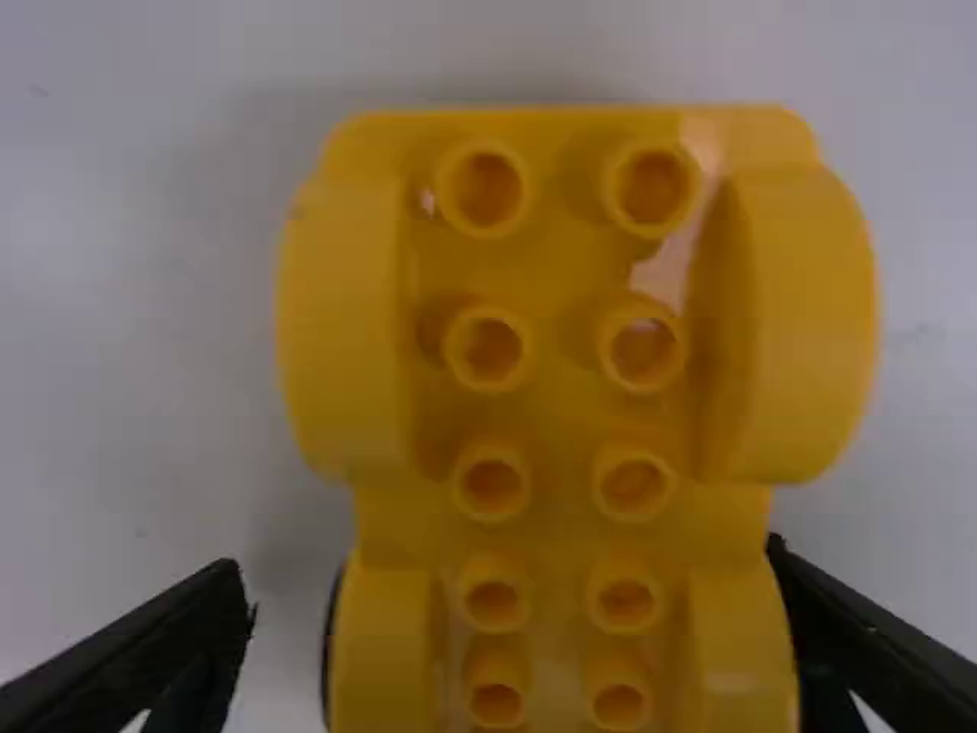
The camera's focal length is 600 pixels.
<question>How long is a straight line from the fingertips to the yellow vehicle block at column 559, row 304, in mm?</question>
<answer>Roughly 52 millimetres</answer>
